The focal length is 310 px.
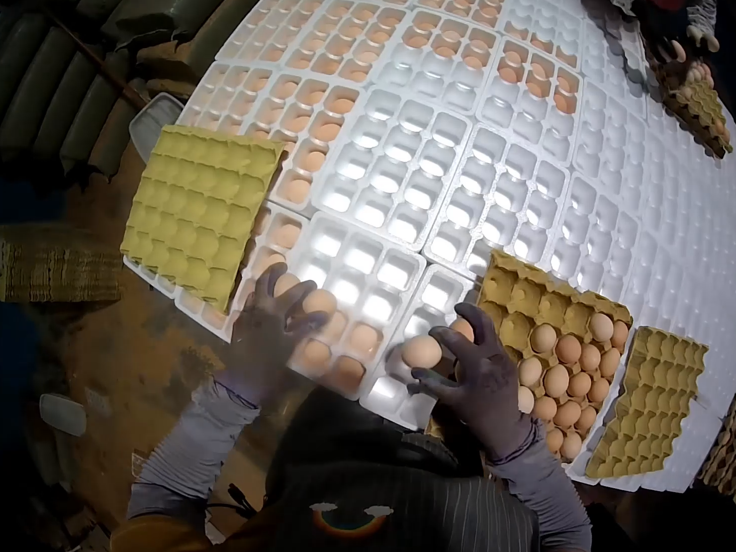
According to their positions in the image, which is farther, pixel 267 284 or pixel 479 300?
pixel 479 300

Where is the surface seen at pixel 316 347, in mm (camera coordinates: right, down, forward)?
(-79, 112, 471)

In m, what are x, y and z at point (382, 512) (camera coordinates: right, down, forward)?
(0.016, 0.188, 0.194)

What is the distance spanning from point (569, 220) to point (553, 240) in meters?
0.102

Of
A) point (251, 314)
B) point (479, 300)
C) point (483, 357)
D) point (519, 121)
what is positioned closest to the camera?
point (483, 357)

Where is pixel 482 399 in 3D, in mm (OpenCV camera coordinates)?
(117, 123, 278)

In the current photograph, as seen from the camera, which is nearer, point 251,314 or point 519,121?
point 251,314

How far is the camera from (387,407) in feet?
1.496

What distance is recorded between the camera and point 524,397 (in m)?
0.380

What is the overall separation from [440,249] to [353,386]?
0.855 feet

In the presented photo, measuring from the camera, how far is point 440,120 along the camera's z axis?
0.476 meters

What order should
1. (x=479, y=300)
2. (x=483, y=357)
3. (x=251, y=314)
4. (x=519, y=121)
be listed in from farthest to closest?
1. (x=519, y=121)
2. (x=479, y=300)
3. (x=251, y=314)
4. (x=483, y=357)

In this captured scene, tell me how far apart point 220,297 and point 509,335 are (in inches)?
17.40

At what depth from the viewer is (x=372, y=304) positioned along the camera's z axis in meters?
0.500

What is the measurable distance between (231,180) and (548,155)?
532 millimetres

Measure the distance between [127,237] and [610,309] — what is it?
0.884 m

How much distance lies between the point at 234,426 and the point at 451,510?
0.236m

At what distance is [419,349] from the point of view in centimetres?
33.8

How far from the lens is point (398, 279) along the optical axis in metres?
0.497

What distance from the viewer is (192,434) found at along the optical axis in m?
0.263

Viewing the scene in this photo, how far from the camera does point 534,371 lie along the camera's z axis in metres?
0.388

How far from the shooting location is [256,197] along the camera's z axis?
438mm

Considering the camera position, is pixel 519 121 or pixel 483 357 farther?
pixel 519 121
